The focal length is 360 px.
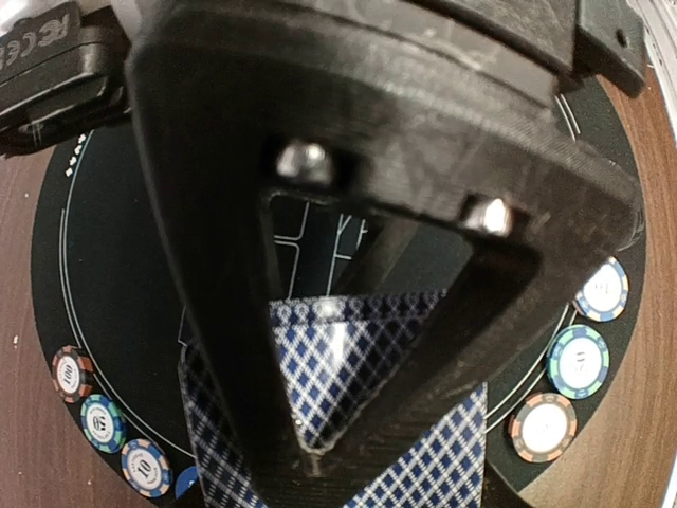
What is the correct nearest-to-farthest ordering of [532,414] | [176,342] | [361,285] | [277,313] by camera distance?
[277,313], [361,285], [532,414], [176,342]

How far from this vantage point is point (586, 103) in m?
0.20

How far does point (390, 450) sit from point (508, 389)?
0.14 meters

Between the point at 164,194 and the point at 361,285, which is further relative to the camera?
the point at 361,285

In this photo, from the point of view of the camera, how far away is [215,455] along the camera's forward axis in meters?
0.06

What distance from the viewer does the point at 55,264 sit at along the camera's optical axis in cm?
22.0

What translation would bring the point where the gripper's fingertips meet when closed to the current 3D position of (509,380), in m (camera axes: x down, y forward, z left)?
(0.009, 0.078, -0.085)

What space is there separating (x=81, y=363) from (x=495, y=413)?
261 millimetres

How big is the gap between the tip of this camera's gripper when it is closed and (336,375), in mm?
44

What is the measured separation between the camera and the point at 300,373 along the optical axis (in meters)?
0.06

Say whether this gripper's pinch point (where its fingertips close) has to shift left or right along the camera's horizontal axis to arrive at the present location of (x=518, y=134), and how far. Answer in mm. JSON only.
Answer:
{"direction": "right", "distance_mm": 17}

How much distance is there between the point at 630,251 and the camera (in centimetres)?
17.5

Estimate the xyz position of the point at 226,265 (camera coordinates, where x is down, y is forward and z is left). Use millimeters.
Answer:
(0, 38, 13)

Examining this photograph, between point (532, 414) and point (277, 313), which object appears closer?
point (277, 313)

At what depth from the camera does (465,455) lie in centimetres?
6.6

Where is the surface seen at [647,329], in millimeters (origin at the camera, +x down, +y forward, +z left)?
(41, 167, -189)

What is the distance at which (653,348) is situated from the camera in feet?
0.54

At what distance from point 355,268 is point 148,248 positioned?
0.17 metres

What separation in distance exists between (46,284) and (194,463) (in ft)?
0.62

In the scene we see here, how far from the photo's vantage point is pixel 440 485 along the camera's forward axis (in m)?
0.07

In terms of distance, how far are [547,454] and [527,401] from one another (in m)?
0.03

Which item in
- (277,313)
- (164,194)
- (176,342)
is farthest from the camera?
(176,342)

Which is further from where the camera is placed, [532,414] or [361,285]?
[532,414]

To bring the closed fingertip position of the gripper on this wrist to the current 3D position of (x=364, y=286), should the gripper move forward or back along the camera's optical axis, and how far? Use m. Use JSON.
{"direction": "forward", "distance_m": 0.022}

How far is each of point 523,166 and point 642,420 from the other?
232mm

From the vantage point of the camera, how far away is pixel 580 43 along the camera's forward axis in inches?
1.30

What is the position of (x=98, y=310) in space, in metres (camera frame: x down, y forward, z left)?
(0.032, 0.207, 0.175)
